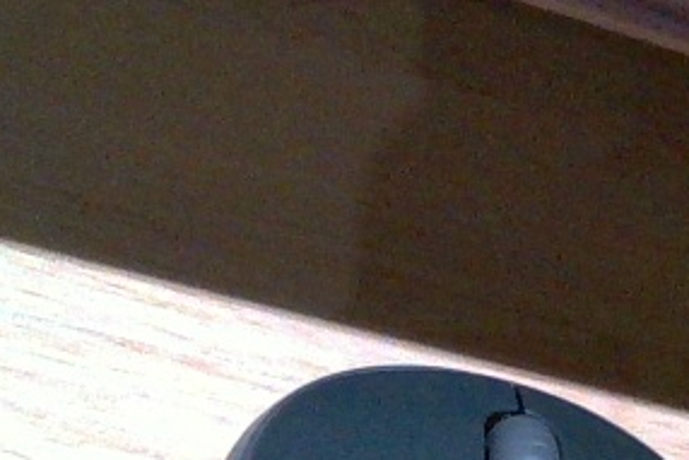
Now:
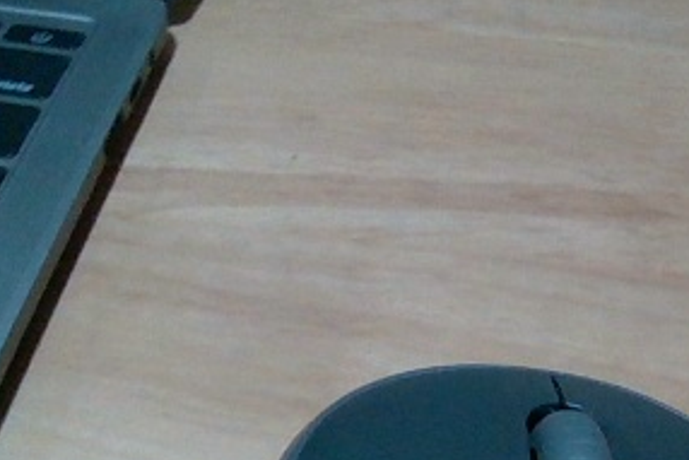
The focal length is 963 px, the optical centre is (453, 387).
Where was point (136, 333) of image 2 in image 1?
out of view
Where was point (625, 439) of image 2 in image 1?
on the gripper
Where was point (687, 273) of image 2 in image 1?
out of view
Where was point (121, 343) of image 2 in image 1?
out of view
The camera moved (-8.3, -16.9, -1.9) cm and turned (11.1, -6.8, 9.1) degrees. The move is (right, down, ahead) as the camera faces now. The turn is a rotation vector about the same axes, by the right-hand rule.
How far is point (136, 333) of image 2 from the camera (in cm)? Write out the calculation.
Same point in image 1: out of view, so can't triangulate
Estimated depth ≈ 19.4 cm
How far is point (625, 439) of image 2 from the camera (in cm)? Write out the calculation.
Same point in image 1: it moves with the camera, so can't triangulate
Estimated depth ≈ 9.8 cm
